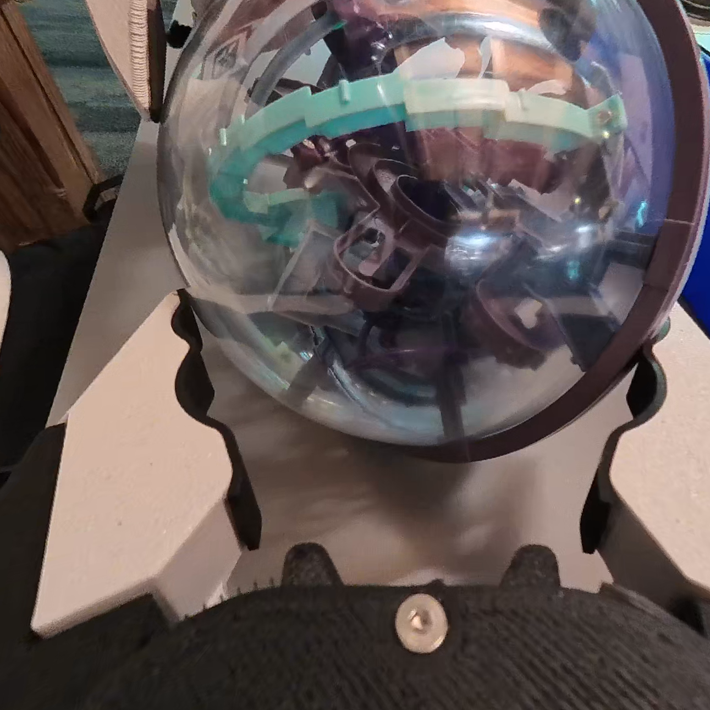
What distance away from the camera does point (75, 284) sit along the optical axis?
1.082 ft

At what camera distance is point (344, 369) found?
0.108 meters

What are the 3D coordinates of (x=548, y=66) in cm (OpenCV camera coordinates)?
(3.8, -5.8, 7.9)

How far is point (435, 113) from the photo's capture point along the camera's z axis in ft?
0.255

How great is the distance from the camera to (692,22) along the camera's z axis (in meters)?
0.505

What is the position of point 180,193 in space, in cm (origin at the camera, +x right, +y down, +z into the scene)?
(-4.0, -3.9, 10.9)

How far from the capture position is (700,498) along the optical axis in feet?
0.204

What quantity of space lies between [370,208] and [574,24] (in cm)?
5.7

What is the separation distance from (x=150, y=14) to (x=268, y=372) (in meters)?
0.089

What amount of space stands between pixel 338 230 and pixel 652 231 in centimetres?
6.6

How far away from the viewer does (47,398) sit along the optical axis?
0.282 metres

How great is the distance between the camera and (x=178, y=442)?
0.270ft

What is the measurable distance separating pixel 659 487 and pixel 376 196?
7.2 cm

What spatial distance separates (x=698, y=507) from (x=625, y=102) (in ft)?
0.253

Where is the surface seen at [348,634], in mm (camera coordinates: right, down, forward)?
(0, 30, 52)

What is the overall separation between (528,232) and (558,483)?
0.422 ft

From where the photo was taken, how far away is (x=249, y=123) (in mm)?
92

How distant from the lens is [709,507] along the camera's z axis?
6.1cm

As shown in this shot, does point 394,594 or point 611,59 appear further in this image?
point 611,59
